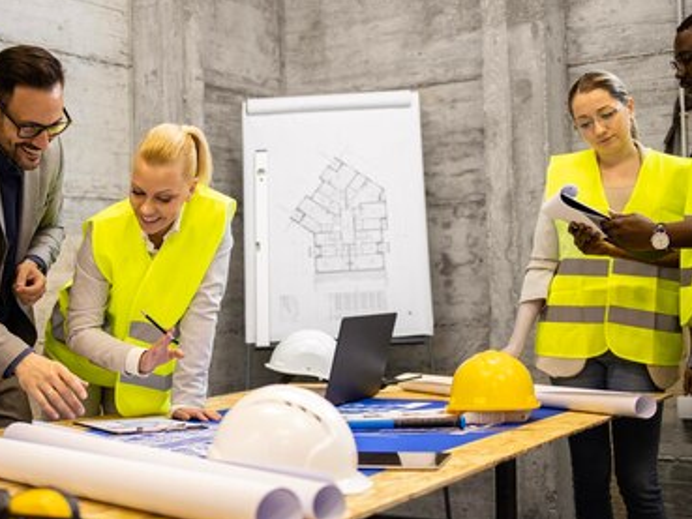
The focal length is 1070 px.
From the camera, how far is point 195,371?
317 cm

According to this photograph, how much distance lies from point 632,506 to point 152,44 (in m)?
2.85

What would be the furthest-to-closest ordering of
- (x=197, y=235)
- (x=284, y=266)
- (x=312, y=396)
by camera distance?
(x=284, y=266) > (x=197, y=235) > (x=312, y=396)

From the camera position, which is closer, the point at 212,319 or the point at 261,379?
the point at 212,319

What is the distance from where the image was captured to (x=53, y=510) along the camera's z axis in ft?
4.94

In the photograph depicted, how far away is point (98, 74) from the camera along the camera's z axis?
4.68 metres

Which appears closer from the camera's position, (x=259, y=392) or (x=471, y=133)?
(x=259, y=392)

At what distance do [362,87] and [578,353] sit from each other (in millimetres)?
2504

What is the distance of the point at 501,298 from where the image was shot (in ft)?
16.6

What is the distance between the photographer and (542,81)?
4985 mm

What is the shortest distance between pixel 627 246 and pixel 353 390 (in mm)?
931

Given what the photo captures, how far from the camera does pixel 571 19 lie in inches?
204

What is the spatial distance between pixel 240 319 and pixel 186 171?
2.46m

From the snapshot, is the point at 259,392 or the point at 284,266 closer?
the point at 259,392

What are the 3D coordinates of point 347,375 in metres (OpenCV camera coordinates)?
(0.00, 0.36, 3.30)

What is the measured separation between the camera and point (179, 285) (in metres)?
3.13

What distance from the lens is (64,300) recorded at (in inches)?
128

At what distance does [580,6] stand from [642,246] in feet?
7.65

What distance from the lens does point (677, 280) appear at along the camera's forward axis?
3549 mm

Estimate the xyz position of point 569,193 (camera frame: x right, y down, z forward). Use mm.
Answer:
(647, -191, 3180)

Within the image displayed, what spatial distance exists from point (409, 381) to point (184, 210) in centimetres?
112

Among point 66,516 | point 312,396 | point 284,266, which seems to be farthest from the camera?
point 284,266

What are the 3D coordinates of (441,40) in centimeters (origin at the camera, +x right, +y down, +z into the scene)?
(48, -111, 547)
